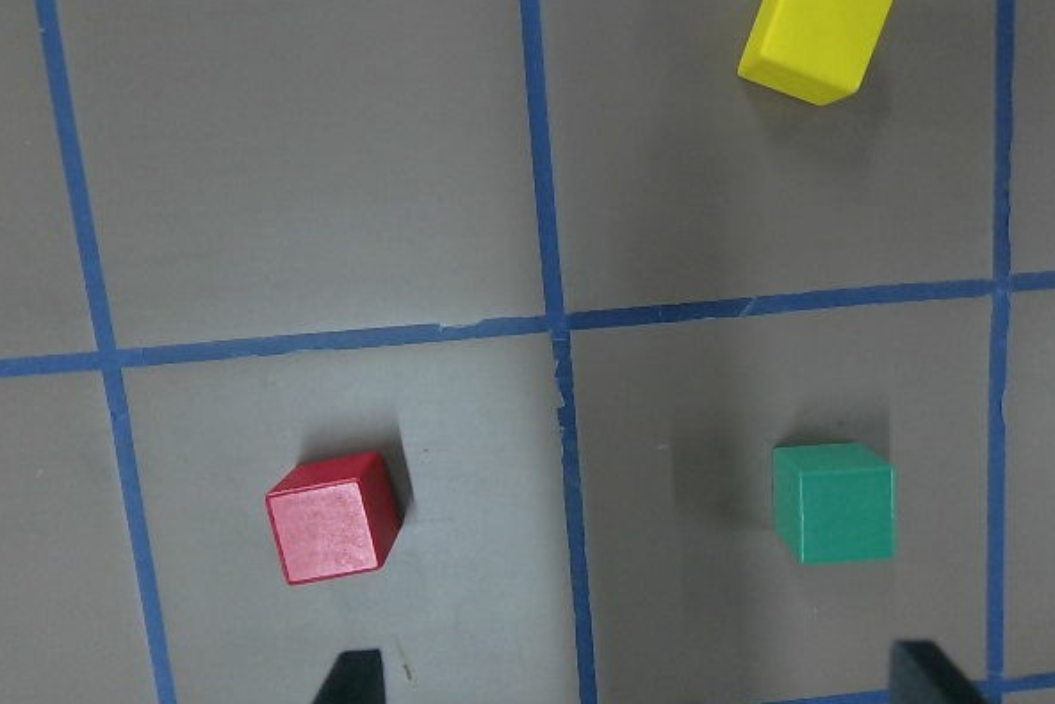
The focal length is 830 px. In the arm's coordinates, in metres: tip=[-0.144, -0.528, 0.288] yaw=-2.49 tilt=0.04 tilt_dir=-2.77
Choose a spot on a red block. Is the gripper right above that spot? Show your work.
Red block: pixel (334, 510)
Where the gripper would land: (572, 405)
Gap right in the picture ≈ -0.120 m
Gap up in the picture ≈ -0.040 m
Picture right, in the arm's axes = (cos(yaw), sin(yaw)) = (cos(-2.49), sin(-2.49)) = (-0.795, -0.606)
Picture up, in the arm's axes = (-sin(yaw), cos(yaw)) = (0.606, -0.795)
Move = gap right × picture right + gap up × picture up = -0.120 × (-0.795, -0.606) + (-0.040) × (0.606, -0.795) = (0.071, 0.105) m
New position = tip + move = (-0.144, -0.528) + (0.071, 0.105) = (-0.073, -0.423) m
Distance to move = √(0.071² + 0.105²) = 0.127 m
Lined up (within 0.02 m)? 0.127 ≥ 0.02, so no
